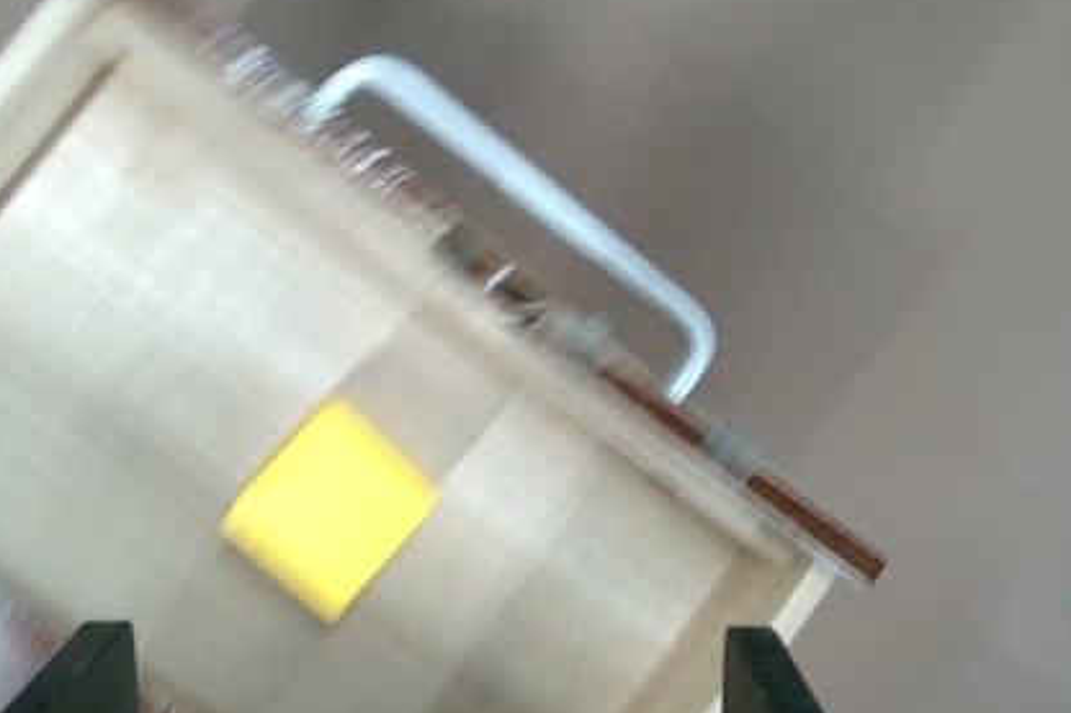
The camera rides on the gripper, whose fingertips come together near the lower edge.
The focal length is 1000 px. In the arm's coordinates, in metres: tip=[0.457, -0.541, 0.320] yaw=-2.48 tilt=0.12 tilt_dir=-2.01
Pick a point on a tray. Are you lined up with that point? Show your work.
Tray: pixel (45, 369)
Where the gripper would land: (406, 476)
Error right in the picture ~ -0.117 m
Error up in the picture ~ 0.039 m
Picture right, in the arm's axes = (cos(yaw), sin(yaw)) = (cos(-2.48), sin(-2.48)) = (-0.789, -0.614)
Picture up, in the arm's axes = (-sin(yaw), cos(yaw)) = (0.614, -0.789)
Move = error right * picture right + error up * picture up = -0.117 * (-0.789, -0.614) + 0.039 * (0.614, -0.789) = (0.116, 0.041) m
New position = tip + move = (0.457, -0.541) + (0.116, 0.041) = (0.573, -0.500) m
Length of the move = sqrt(0.116**2 + 0.041**2) = 0.123 m
Lined up (within 0.02 m)? 0.123 >= 0.02, so no
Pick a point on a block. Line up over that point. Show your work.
Block: pixel (330, 505)
Where the gripper would land: (406, 476)
Error right in the picture ~ -0.025 m
Error up in the picture ~ -0.007 m
Picture right, in the arm's axes = (cos(yaw), sin(yaw)) = (cos(-2.48), sin(-2.48)) = (-0.789, -0.614)
Picture up, in the arm's axes = (-sin(yaw), cos(yaw)) = (0.614, -0.789)
Move = error right * picture right + error up * picture up = -0.025 * (-0.789, -0.614) + (-0.007) * (0.614, -0.789) = (0.015, 0.021) m
New position = tip + move = (0.457, -0.541) + (0.015, 0.021) = (0.472, -0.520) m
Length of the move = sqrt(0.015**2 + 0.021**2) = 0.026 m
Lined up before the move (within 0.02 m)? 0.026 >= 0.02, so no
